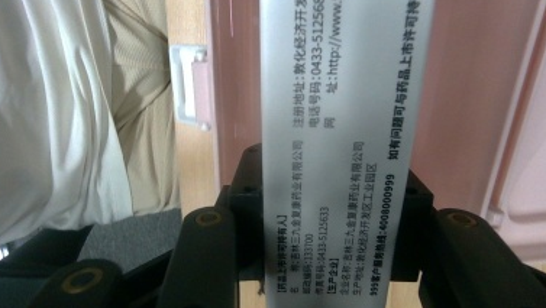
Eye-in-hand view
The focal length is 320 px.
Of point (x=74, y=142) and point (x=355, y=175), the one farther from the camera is point (x=74, y=142).
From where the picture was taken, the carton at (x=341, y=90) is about 0.059 meters away.
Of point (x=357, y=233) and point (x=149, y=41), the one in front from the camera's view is point (x=357, y=233).
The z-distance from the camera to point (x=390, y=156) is 0.063 meters.
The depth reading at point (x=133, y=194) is 0.373 meters.
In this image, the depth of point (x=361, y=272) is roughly 0.074 meters.
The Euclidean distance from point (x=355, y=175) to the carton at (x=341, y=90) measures 0.018 meters.
